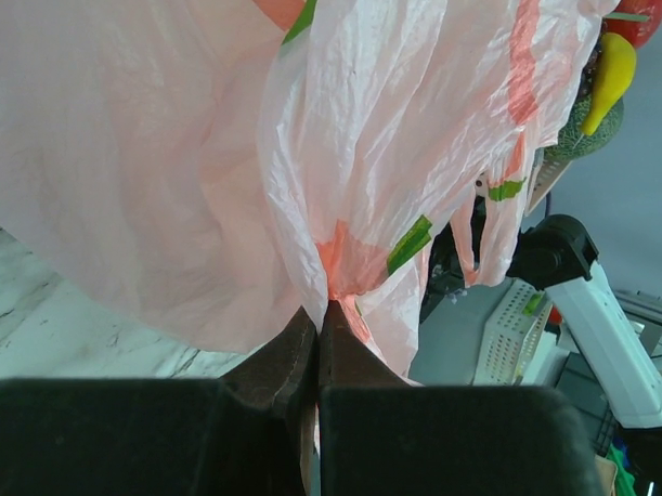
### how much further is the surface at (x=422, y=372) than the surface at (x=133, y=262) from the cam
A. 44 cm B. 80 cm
A. 44 cm

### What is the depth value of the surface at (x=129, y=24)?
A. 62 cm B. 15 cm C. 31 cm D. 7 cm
B. 15 cm

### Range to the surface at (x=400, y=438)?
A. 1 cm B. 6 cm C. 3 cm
C. 3 cm

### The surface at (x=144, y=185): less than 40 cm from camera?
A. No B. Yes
B. Yes

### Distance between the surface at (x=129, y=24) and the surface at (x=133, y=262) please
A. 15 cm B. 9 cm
B. 9 cm

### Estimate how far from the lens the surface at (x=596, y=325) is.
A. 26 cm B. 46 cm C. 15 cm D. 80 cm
B. 46 cm

